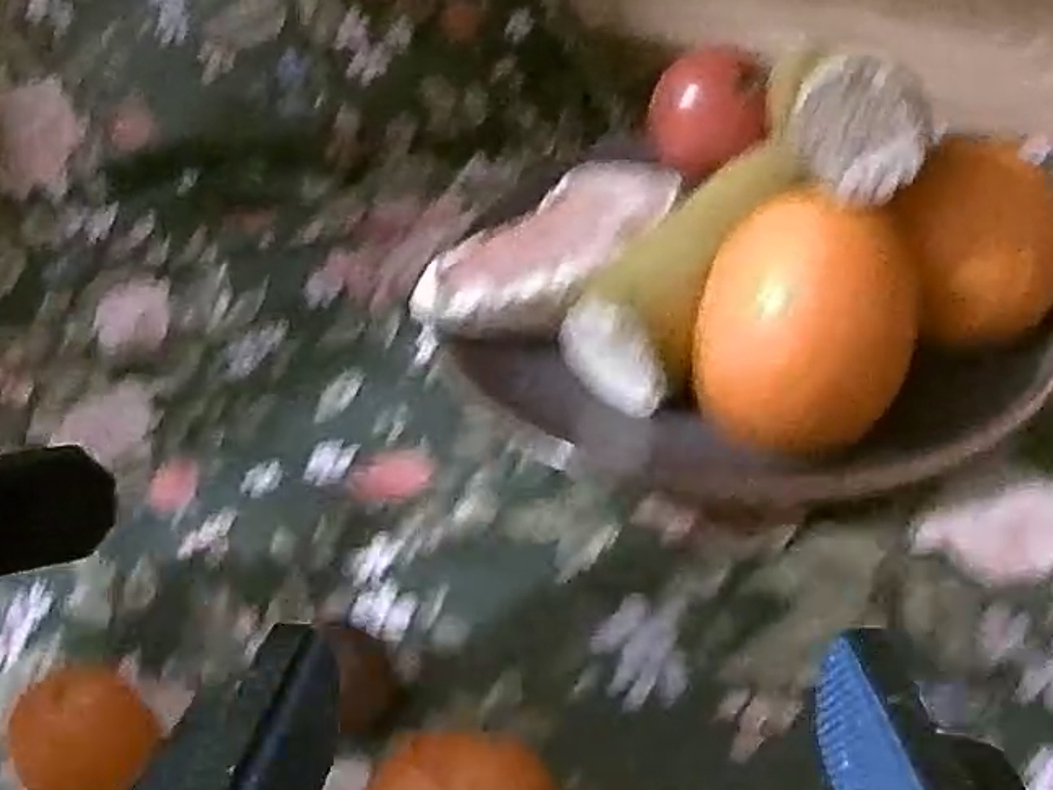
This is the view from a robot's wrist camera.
**Question:** Quick check: is the small orange fruit at (804, 336) more than 0.077 meters wide?
**Answer:** no

**Question:** Horizontal centring check: should the small orange fruit at (804, 336) move left or right, with the camera held still?
**Answer:** left

